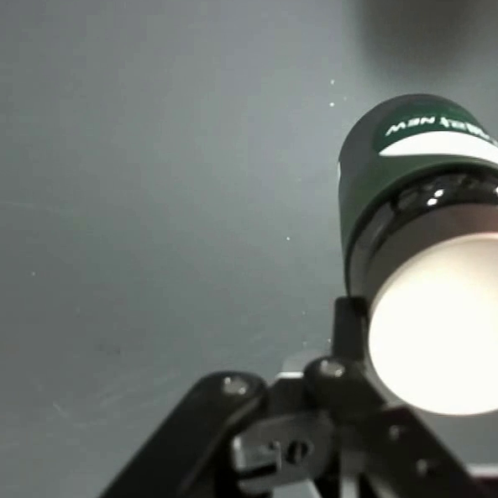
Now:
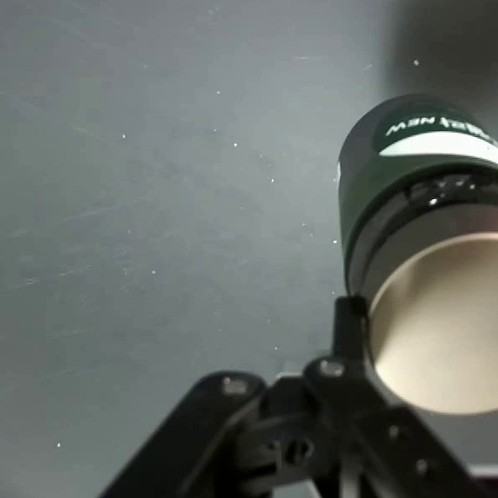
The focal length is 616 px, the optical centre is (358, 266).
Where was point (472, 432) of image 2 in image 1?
out of view
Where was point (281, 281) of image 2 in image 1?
hidden
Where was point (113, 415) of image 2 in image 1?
hidden
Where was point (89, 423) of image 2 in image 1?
hidden
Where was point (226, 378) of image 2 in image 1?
on the gripper
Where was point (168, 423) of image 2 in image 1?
on the gripper
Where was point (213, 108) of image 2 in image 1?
hidden
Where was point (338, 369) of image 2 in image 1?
on the gripper
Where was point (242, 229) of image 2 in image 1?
hidden
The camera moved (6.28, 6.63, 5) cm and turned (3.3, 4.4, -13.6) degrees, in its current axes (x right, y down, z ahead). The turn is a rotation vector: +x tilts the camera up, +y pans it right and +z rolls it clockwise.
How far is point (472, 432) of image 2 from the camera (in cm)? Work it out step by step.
Match in image 1: out of view, so can't triangulate
Depth by eye ~ 44.2 cm
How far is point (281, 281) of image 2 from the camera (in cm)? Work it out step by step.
Match in image 1: hidden, so can't triangulate
Depth by eye ~ 39.7 cm
